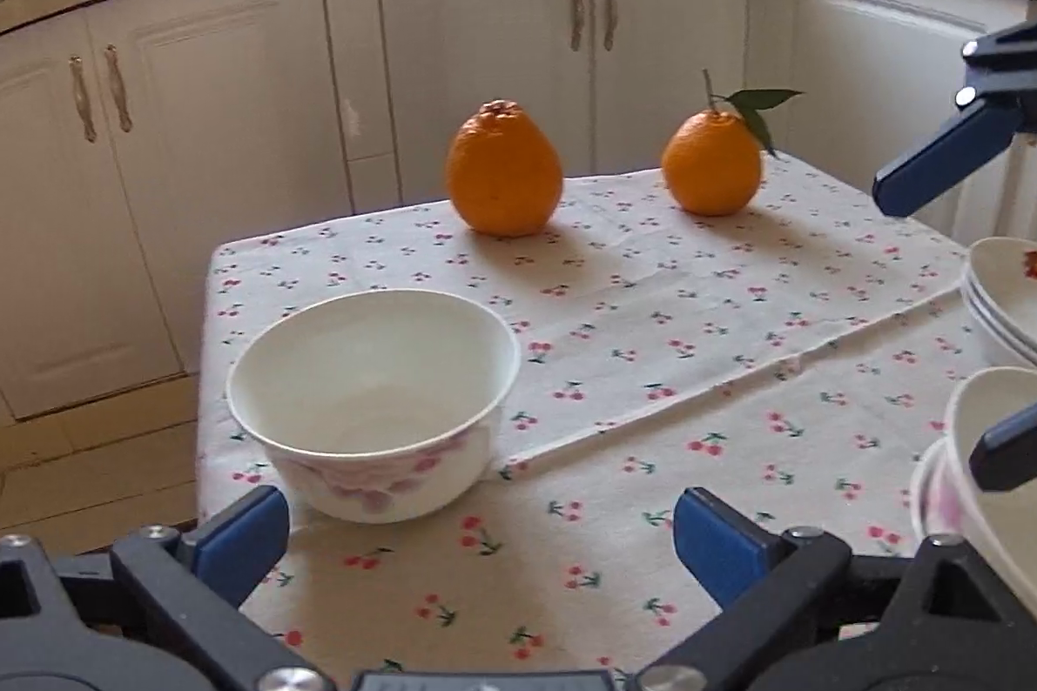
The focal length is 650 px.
1. Is the orange seen at (501, 163) narrower than 5 inches or not? Reply YES or NO.
YES
2. What 3D move in camera directions (left/right, up/down, forward/back) takes the white bowl seen at (370, 399) to the position of the orange seen at (501, 163)? In inches, please. Round it. Positive means left and down and forward.
-2, -6, 5
